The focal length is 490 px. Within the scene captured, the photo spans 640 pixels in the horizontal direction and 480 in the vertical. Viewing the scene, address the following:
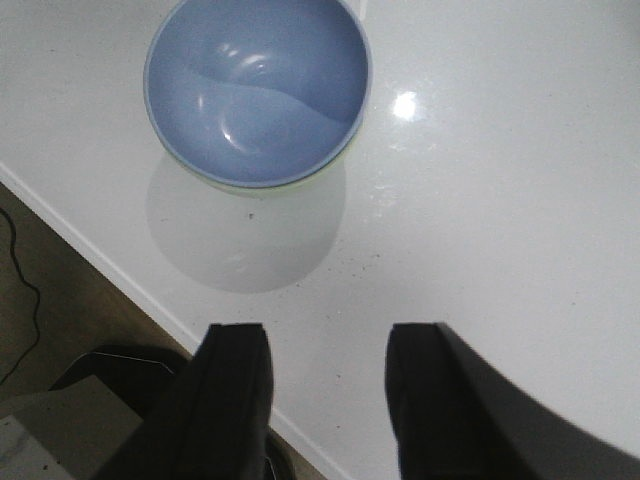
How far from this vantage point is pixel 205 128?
337 mm

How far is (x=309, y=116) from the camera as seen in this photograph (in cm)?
34.0

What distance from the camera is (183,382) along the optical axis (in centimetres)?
9.2

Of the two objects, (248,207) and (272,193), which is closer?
(272,193)

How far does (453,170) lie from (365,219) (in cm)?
7.3

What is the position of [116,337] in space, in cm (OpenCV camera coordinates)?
(-39.1, 21.3, 96.6)

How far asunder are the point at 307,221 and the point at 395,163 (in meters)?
0.08

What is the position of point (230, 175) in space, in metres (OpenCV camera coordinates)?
(-0.056, -0.034, 0.316)

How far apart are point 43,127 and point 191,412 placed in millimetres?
347

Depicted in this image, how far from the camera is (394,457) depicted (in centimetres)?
29.3

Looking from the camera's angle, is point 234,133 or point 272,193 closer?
point 272,193

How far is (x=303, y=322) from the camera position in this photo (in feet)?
1.04

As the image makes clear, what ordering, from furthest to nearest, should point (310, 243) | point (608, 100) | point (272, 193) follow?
point (608, 100) → point (310, 243) → point (272, 193)

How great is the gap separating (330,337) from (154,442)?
0.24 m

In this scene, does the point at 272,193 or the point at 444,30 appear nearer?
the point at 272,193

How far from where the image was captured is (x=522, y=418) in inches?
3.09

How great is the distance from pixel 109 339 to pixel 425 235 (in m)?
0.82

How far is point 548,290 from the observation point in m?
0.32

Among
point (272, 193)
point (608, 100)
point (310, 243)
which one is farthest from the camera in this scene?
point (608, 100)

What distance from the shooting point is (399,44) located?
1.259 feet

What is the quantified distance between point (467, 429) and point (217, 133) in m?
0.29

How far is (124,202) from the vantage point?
34.5 cm

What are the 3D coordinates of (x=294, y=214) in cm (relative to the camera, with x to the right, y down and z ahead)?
(-1.6, -1.0, 34.2)
